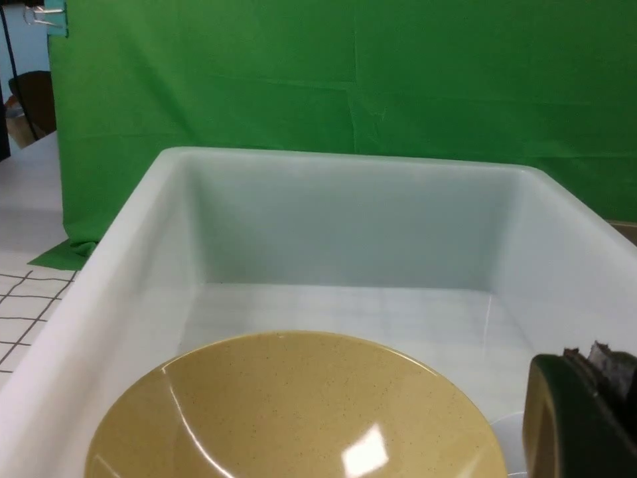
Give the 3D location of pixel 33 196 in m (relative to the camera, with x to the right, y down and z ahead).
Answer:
(-0.416, -0.062, 0.910)

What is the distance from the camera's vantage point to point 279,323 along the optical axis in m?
0.611

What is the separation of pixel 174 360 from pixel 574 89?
1.656ft

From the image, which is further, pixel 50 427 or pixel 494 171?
pixel 494 171

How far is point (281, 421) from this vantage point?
40.1cm

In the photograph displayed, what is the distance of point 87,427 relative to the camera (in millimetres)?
328

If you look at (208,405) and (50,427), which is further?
(208,405)

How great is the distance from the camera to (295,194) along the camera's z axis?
646 millimetres

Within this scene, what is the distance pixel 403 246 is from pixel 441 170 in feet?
0.315

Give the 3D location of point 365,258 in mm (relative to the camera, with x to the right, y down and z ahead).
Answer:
(53, 22, 677)

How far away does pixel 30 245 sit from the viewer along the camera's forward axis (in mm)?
758

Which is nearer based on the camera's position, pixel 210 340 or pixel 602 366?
pixel 602 366

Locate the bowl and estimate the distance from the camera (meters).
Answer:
[292, 411], 0.406 meters

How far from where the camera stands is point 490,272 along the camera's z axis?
0.682m

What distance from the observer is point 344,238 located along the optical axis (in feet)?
2.187

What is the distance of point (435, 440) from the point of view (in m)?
0.369

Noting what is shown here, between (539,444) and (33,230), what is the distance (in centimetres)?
80.4

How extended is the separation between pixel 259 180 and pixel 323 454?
1.078 ft
